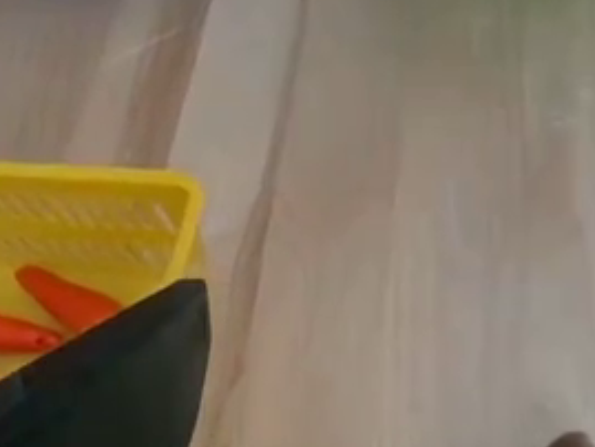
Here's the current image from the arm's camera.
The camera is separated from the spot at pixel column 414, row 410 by 9.0 inches.
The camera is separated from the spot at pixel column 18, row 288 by 10.8 inches.
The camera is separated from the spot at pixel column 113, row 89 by 12.6 inches.
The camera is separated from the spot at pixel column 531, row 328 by 9.1 inches.
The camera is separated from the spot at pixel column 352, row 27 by 12.1 inches.
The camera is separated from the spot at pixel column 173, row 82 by 12.4 inches.
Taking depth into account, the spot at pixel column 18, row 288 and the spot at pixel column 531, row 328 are 7.3 inches apart.
